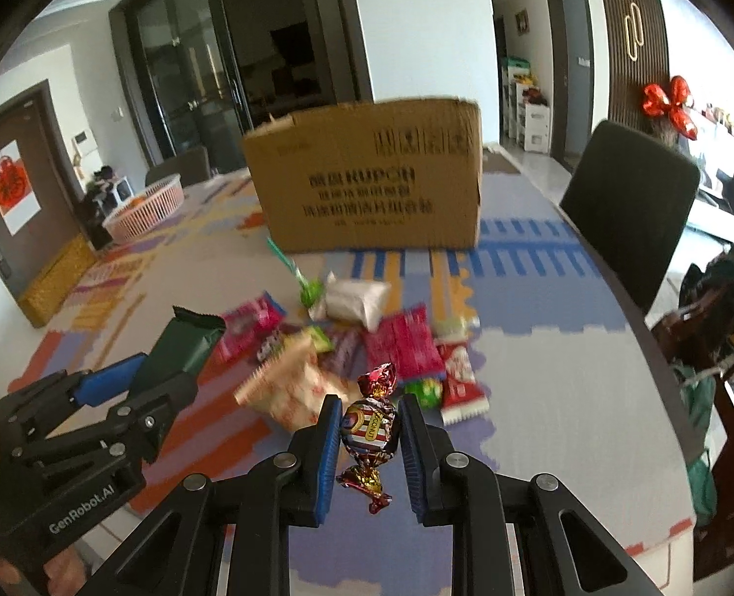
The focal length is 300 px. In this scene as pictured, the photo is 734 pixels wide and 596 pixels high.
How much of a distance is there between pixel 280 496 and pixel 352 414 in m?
0.05

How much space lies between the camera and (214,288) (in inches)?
13.39

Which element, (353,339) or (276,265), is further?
(276,265)

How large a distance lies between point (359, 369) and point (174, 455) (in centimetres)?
17.0

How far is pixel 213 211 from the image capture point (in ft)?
1.85

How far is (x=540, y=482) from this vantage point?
0.06m

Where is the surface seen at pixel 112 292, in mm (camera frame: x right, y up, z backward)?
(-467, 22, -410)

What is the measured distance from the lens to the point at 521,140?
3.03 metres

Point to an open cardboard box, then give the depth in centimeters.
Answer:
(370, 180), 27.6 centimeters

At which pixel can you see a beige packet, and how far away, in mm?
[292, 386], 178 mm

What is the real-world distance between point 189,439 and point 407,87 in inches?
60.12

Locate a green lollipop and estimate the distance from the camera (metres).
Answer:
(309, 288), 0.269 metres

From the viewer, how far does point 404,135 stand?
23.8 centimetres

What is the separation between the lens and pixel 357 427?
0.10 m

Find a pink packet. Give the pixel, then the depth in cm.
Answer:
[405,347], 20.1 cm

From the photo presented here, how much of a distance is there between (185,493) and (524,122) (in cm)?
396.2

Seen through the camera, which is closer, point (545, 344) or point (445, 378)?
point (445, 378)

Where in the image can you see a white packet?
(358, 300)

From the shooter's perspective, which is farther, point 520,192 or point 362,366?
point 520,192

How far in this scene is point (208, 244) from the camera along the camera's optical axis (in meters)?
0.44

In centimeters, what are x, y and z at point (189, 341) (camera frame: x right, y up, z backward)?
(-9.8, -2.2, -14.6)

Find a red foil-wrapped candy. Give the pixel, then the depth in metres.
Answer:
[369,428], 0.101 metres

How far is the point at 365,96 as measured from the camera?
1.24m
